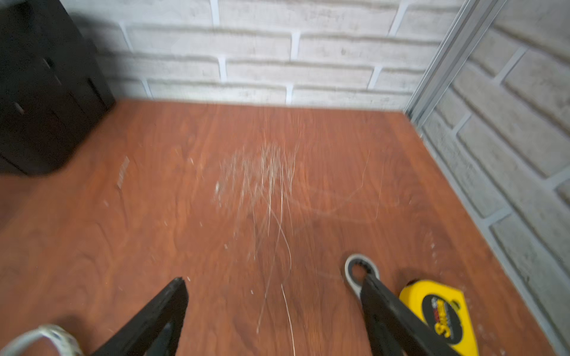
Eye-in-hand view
Checking: how far is the spot at pixel (84,257) from my camera right now? Answer: 0.215 m
which one is more distant the spot at pixel (69,180) or the spot at pixel (189,16) Answer: the spot at pixel (189,16)
Of the two, the spot at pixel (494,188) and the spot at pixel (249,311), which one is farther back? Answer: the spot at pixel (494,188)
Which one is closer to the lens, the spot at pixel (441,307) or the spot at pixel (39,39), in this image? Answer: the spot at pixel (441,307)
Next, the distance between the spot at pixel (39,39) and the spot at pixel (494,188). Answer: 0.634 m
Determine the distance from the spot at pixel (249,311) to the spot at pixel (441,307). Answer: 0.185 m
Compute the norm of the vector from the spot at pixel (84,257) to the spot at pixel (69,180). Answer: 0.123 m
